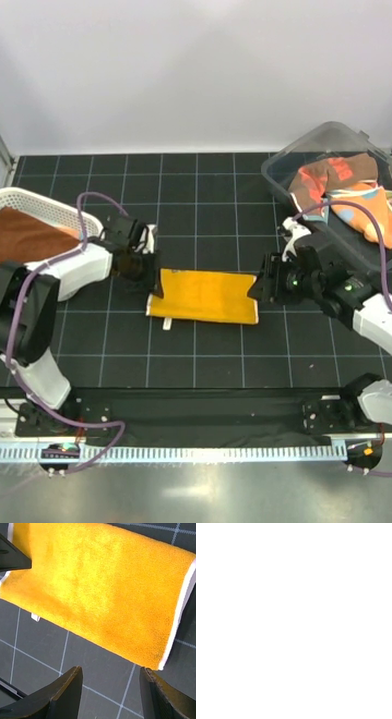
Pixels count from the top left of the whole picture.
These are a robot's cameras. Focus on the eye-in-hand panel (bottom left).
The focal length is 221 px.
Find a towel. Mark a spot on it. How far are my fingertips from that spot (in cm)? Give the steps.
Where the fingertips would meet: pixel (110, 671), depth ≈ 14.9 cm
Towel: pixel (97, 589), depth ≈ 25.9 cm
Ahead = object depth − fingertip depth = 25.9 − 14.9 = 11.0 cm
Right of the fingertips ≈ -1.7 cm
Down from the fingertips ≈ -8.4 cm
Distance = √(ahead² + right² + down²) = √(11.0² + (-1.7)² + (-8.4)²) = 13.9 cm
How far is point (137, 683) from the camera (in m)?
0.275
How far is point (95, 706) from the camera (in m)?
0.313
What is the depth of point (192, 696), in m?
0.245
